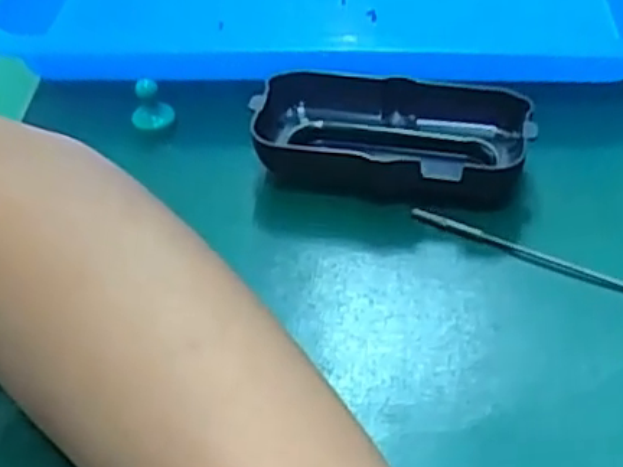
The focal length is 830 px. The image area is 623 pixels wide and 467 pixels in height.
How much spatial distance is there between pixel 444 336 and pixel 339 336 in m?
0.036

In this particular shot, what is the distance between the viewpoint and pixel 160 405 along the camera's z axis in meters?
0.205

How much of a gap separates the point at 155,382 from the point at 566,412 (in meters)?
0.130

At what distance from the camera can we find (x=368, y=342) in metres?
0.282

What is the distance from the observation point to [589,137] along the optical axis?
1.194 feet

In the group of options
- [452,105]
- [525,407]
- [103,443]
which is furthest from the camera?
[452,105]

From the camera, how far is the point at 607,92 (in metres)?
0.385

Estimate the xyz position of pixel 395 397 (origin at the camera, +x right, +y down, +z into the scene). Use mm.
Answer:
(28, 53, 267)

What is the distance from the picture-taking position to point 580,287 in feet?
0.956

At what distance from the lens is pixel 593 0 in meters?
0.659

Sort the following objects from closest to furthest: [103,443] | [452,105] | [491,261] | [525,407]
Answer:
[103,443]
[525,407]
[491,261]
[452,105]

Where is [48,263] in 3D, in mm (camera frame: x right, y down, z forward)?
(-73, 8, 236)

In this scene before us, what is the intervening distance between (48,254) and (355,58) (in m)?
0.167

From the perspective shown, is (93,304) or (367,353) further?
(367,353)

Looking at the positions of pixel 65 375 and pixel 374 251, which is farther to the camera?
pixel 374 251

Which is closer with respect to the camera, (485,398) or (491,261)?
(485,398)

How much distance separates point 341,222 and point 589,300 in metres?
0.100

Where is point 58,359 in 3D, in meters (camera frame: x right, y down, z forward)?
(-0.069, 0.035, 0.232)

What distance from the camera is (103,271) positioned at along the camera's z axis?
0.758 ft

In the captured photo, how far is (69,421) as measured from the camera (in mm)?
228

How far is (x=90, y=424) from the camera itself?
0.730 feet

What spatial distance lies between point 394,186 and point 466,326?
70mm

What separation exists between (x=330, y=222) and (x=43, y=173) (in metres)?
0.117
